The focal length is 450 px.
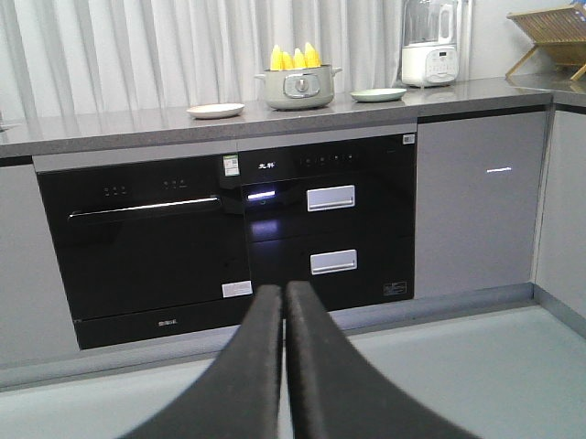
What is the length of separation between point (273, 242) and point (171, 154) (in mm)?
438

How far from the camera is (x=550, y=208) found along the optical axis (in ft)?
5.15

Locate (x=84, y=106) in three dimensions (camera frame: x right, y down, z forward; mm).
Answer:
(-809, -394, 1883)

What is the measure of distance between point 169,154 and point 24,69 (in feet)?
2.93

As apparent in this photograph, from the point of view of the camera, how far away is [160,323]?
1536 millimetres

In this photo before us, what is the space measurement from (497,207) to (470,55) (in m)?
0.81

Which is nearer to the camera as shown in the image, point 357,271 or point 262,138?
point 262,138

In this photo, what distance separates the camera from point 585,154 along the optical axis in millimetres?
1391

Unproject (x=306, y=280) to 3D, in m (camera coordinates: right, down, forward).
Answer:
(0.086, 0.273, 1.582)

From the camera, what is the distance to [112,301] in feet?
4.86

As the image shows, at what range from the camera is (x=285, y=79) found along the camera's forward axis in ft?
4.80

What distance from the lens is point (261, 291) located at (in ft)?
0.36

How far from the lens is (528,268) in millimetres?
1710

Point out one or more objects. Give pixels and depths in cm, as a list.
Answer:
- pale green plate (377, 94): 154.5 cm
- grey pot (298, 89): 145.8 cm
- cream plate (215, 110): 158.9 cm

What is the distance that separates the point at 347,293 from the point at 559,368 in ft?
2.25

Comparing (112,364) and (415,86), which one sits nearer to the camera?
(112,364)

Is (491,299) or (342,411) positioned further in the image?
(491,299)

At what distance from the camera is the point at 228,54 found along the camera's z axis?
1873 mm
